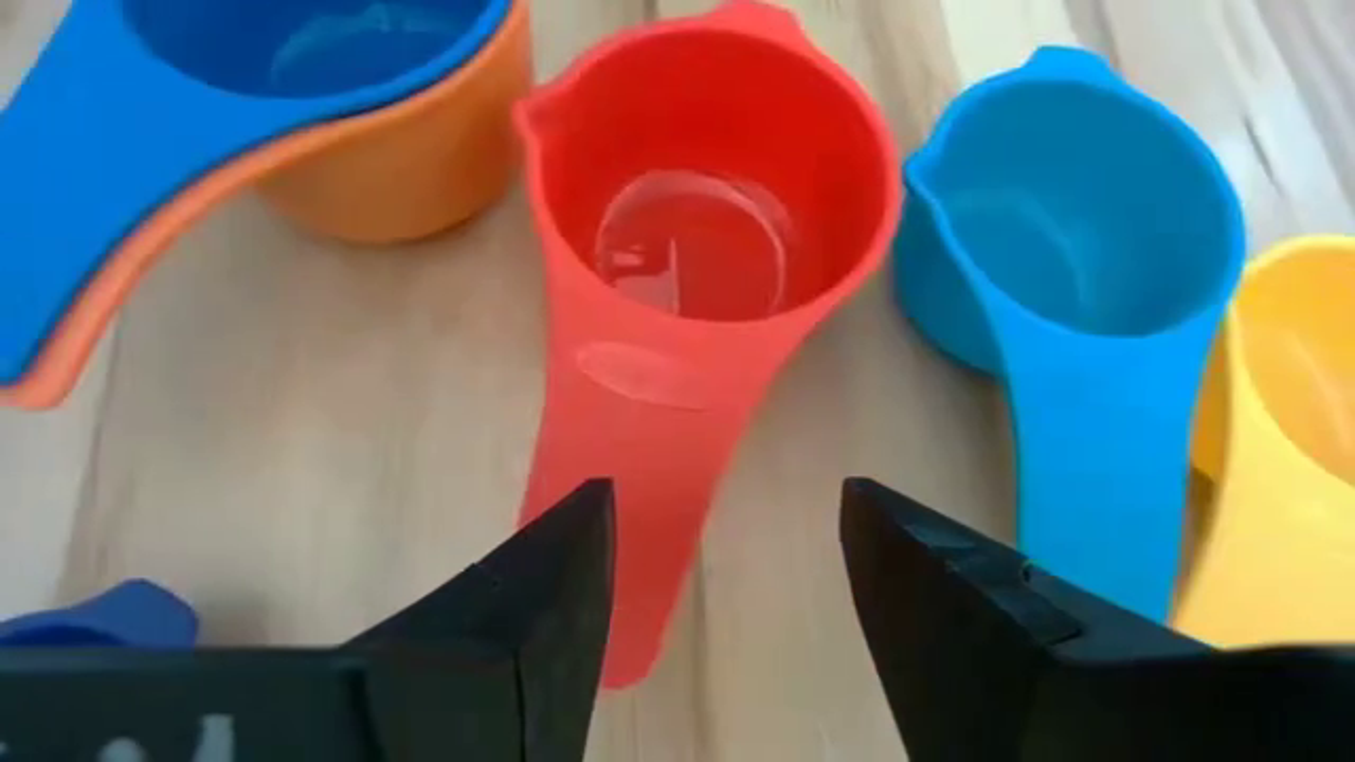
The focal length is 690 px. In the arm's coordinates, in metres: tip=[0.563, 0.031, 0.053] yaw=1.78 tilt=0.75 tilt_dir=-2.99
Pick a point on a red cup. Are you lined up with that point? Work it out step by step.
Red cup: at (706, 223)
Where the gripper would land, going straight down: (713, 552)
Gap right in the image ≈ -0.001 m
Gap up in the image ≈ 0.083 m
Image right, in the arm's axes = (cos(yaw), sin(yaw)) = (cos(1.78), sin(1.78)) = (-0.208, 0.978)
Image up, in the arm's axes = (-sin(yaw), cos(yaw)) = (-0.978, -0.208)
Move = gap right × image right + gap up × image up = -0.001 × (-0.208, 0.978) + 0.083 × (-0.978, -0.208) = (-0.081, -0.018) m
Target = tip + move = (0.563, 0.031) + (-0.081, -0.018) = (0.482, 0.013) m
Distance to move = √((-0.081)² + (-0.018)²) = 0.083 m
Lined up (within 0.02 m)? 0.083 ≥ 0.02, so no
